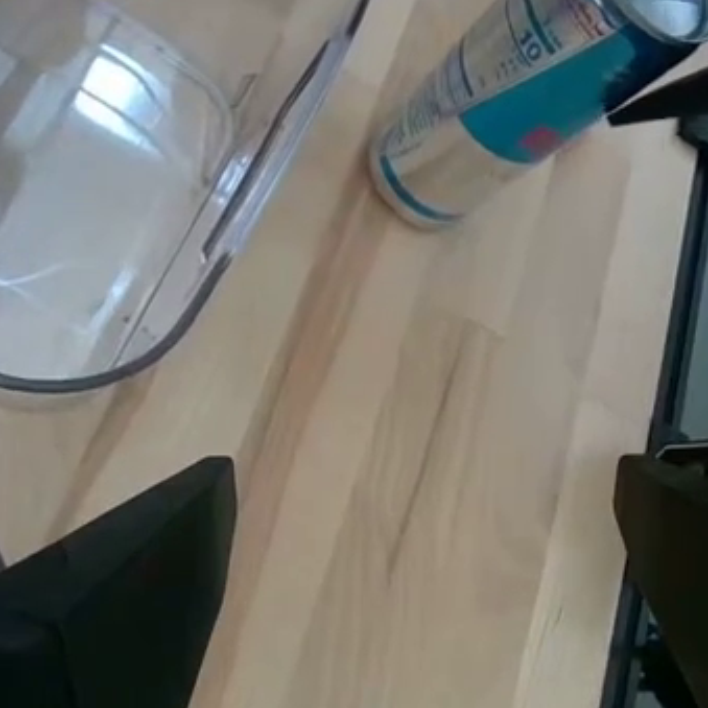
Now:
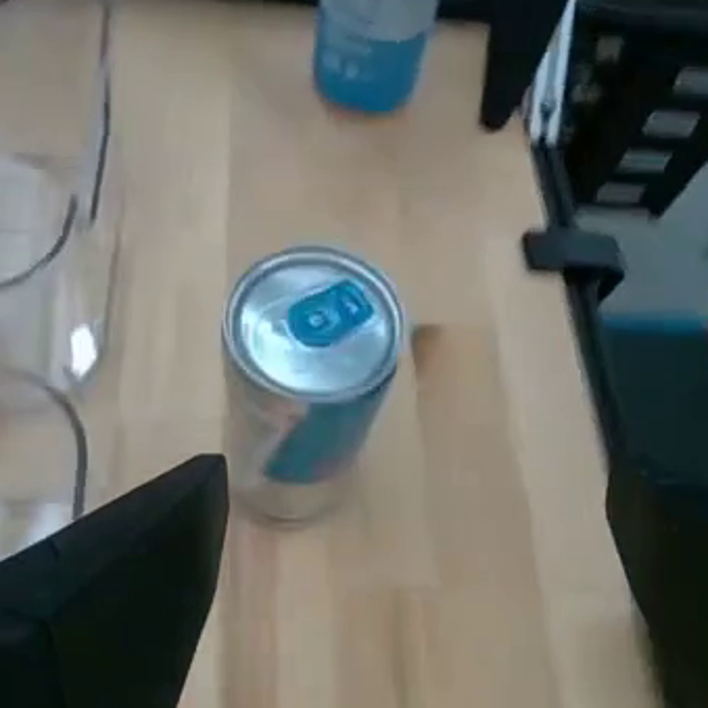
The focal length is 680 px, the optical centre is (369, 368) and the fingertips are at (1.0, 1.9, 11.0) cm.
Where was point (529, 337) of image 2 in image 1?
[653, 181]
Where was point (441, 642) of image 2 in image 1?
[489, 386]
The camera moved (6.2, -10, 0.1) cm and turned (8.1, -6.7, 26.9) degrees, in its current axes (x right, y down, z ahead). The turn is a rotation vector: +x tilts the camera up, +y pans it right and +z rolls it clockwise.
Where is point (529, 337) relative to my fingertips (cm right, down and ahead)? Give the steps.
Match in image 1: (653, 181)
Lens distortion: small
Corrected for the turn = (653, 181) rotated by (-8.1, 6.7, -26.9) degrees = (637, 146)
Disparity in y = 146 − 337 = -191 px
Pixels from centre = 146 − 368 = -222 px
Depth = (focal length × move down − pixels from centre × move ahead) ÷ disparity = (680 × (-10) − (-222) × 0.1) ÷ (-191) = (-6800 − (-22.2)) ÷ (-191) = -6777.8 ÷ (-191) = 35.5 cm
Right of the camera = (x − centre x) × depth ÷ focal length = (529 − 369) × 35.5 ÷ 680 = 8.4 cm
Down from the camera = (y − centre y) × depth ÷ focal length = (337 − 368) × 35.5 ÷ 680 = -1.6 cm
Offset = (right, down, depth) − fingertips = (8.4, -1.6, 35.5) − (1.0, 1.9, 11.0) = (7.4, -3.5, 24.5) cm
Would closing now pinch that exact spot? no
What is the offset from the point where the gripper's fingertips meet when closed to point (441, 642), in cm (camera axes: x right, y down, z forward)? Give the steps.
Match in image 1: (489, 386)
Lens distortion: small
Corrected for the turn = (489, 386) rotated by (-8.1, 6.7, -26.9) degrees = (589, 404)
Disparity in y = 404 − 642 = -238 px
Pixels from centre = 404 − 368 = 36 px
Depth = (focal length × move down − pixels from centre × move ahead) ÷ disparity = (680 × (-10) − 36 × 0.1) ÷ (-238) = (-6800 − 3.6) ÷ (-238) = -6803.6 ÷ (-238) = 28.6 cm
Right of the camera = (x − centre x) × depth ÷ focal length = (441 − 369) × 28.6 ÷ 680 = 3.0 cm
Down from the camera = (y − centre y) × depth ÷ focal length = (642 − 368) × 28.6 ÷ 680 = 11.5 cm
Offset = (right, down, depth) − fingertips = (3.0, 11.5, 28.6) − (1.0, 1.9, 11.0) = (2.0, 9.6, 17.6) cm
Would closing now pinch that exact spot? no
